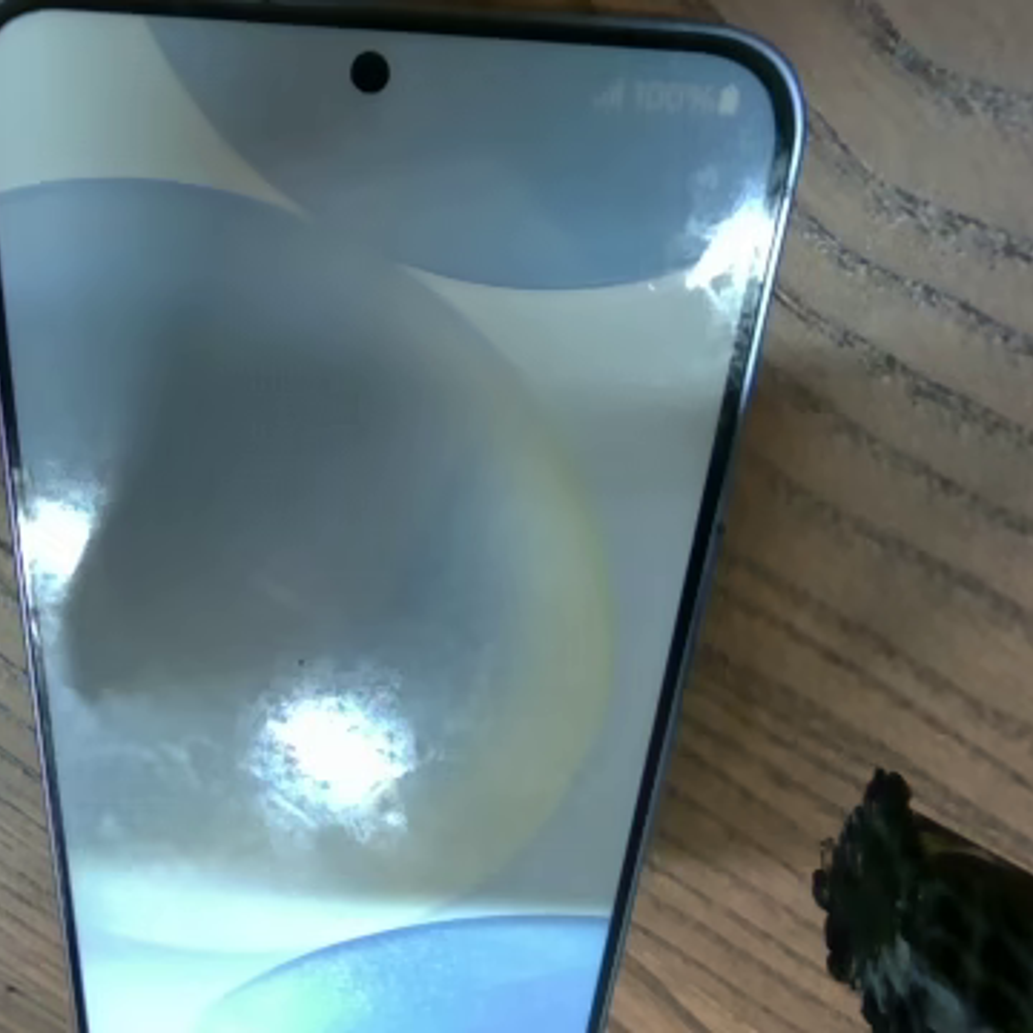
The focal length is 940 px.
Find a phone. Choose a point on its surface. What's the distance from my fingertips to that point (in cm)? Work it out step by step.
Where the fingertips would meet: pixel (401, 848), depth ~ 9.5 cm
Phone: pixel (380, 239), depth ~ 8.6 cm
Forward = object depth - fingertip depth = 8.6 - 9.5 = -0.9 cm
Right of the fingertips ~ -0.2 cm
Down from the fingertips ~ -6.0 cm
Straight-line distance = sqrt(forward**2 + right**2 + down**2) = sqrt((-0.9)**2 + (-0.2)**2 + (-6.0)**2) = 6.1 cm
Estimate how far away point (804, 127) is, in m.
0.09
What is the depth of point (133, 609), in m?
0.10
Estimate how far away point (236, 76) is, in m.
0.08
